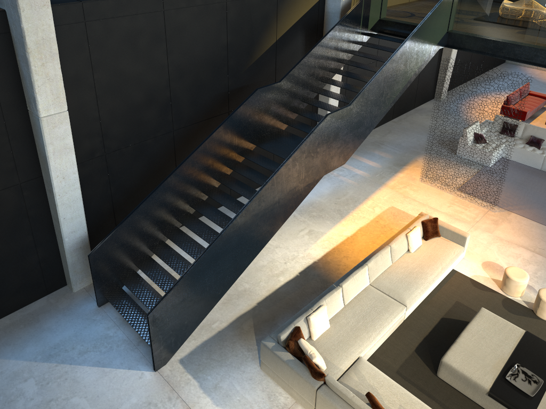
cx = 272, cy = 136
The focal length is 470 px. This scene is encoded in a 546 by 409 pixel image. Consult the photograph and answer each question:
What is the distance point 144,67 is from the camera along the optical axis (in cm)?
809

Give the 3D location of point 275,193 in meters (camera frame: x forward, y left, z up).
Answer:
(7.58, -0.05, -0.92)

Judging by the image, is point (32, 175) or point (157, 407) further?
point (32, 175)

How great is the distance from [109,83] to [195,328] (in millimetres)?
4154

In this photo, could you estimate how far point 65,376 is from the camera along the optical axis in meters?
6.77

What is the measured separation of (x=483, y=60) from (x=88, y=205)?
17.3m

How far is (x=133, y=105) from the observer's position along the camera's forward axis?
26.8 feet

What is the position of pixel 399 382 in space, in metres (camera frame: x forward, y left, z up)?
(6.77, -1.83, -3.57)

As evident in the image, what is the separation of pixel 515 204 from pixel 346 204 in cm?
402

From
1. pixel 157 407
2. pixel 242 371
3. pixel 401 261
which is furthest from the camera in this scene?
pixel 401 261

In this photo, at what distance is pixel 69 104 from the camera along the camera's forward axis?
7.34 metres

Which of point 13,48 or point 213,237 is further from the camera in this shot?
point 213,237

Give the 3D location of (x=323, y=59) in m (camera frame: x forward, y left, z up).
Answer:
(10.25, -1.12, 1.67)

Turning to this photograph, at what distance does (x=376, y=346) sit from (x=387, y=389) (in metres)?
0.92

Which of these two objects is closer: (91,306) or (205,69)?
(91,306)

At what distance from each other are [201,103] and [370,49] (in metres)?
5.92

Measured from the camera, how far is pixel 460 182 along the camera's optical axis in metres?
11.9

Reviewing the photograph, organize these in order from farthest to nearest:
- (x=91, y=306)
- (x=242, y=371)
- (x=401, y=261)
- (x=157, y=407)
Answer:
(x=401, y=261)
(x=91, y=306)
(x=242, y=371)
(x=157, y=407)

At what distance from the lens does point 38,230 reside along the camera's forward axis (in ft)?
25.1

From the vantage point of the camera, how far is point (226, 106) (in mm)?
9798

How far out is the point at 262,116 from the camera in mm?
9388

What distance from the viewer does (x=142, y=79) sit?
8.15m

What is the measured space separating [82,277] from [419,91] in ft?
40.2
